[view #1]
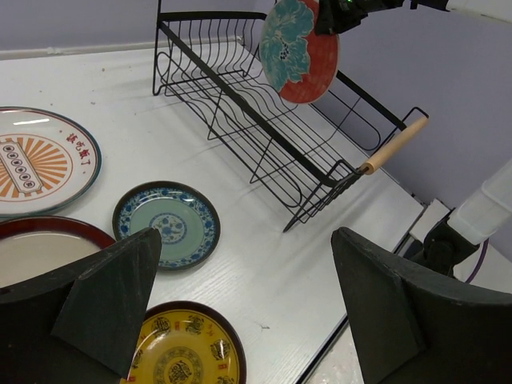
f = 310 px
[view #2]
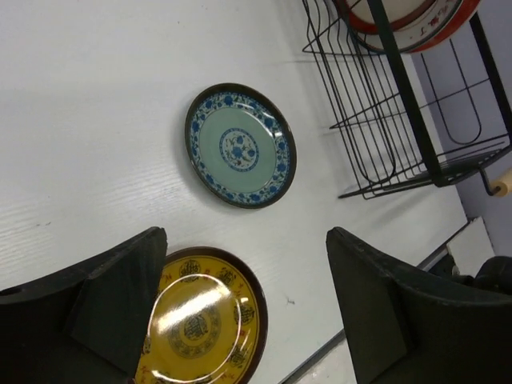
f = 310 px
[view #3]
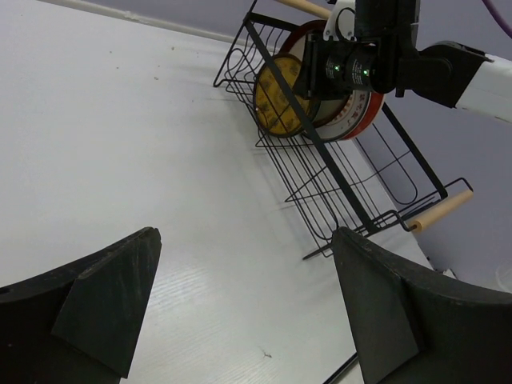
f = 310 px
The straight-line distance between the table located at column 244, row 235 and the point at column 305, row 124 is 193 mm.
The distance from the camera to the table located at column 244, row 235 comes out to 482 mm.
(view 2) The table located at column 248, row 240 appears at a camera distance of 356 mm.
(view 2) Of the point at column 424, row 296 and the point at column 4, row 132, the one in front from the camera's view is the point at column 424, row 296.
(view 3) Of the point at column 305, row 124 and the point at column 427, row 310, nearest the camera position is the point at column 427, row 310.
